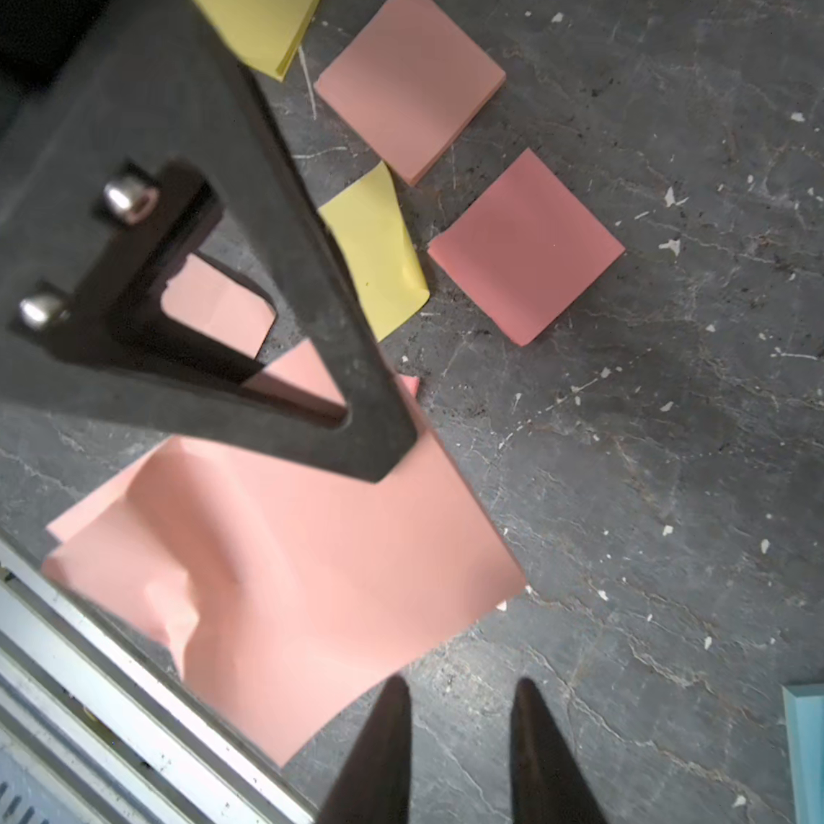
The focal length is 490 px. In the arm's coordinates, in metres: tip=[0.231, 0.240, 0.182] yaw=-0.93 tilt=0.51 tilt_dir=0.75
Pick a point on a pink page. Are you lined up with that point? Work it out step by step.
Pink page: pixel (526, 249)
Going straight down, the gripper lands at: (486, 536)
Offset right in the picture ≈ 0.021 m
Offset up in the picture ≈ 0.147 m
Picture right, in the arm's axes = (cos(yaw), sin(yaw)) = (cos(-0.93), sin(-0.93)) = (0.598, -0.802)
Picture up, in the arm's axes = (-sin(yaw), cos(yaw)) = (0.802, 0.598)
Move = offset right · picture right + offset up · picture up = 0.021 · (0.598, -0.802) + 0.147 · (0.802, 0.598) = (0.130, 0.071) m
Target = tip + move = (0.231, 0.240) + (0.130, 0.071) = (0.361, 0.311) m
Length of the move = √(0.130² + 0.071²) = 0.148 m
Lined up (within 0.02 m)? 0.148 ≥ 0.02, so no
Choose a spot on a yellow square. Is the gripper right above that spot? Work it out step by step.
Yellow square: pixel (363, 215)
Going straight down, the gripper lands at: (486, 536)
Offset right in the picture ≈ -0.069 m
Offset up in the picture ≈ 0.166 m
Picture right, in the arm's axes = (cos(yaw), sin(yaw)) = (cos(-0.93), sin(-0.93)) = (0.598, -0.802)
Picture up, in the arm's axes = (-sin(yaw), cos(yaw)) = (0.802, 0.598)
Move = offset right · picture right + offset up · picture up = -0.069 · (0.598, -0.802) + 0.166 · (0.802, 0.598) = (0.092, 0.155) m
Target = tip + move = (0.231, 0.240) + (0.092, 0.155) = (0.323, 0.395) m
Length of the move = √(0.092² + 0.155²) = 0.180 m
Lined up (within 0.02 m)? 0.180 ≥ 0.02, so no
